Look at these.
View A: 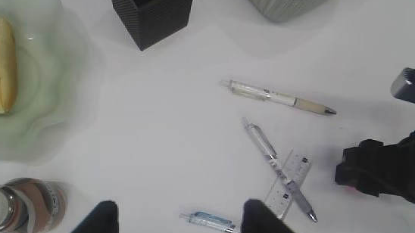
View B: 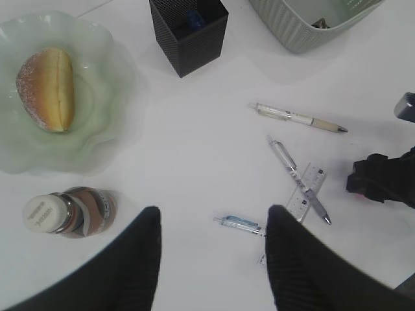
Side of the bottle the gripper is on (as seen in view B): right
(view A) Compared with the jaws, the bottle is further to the left in the image.
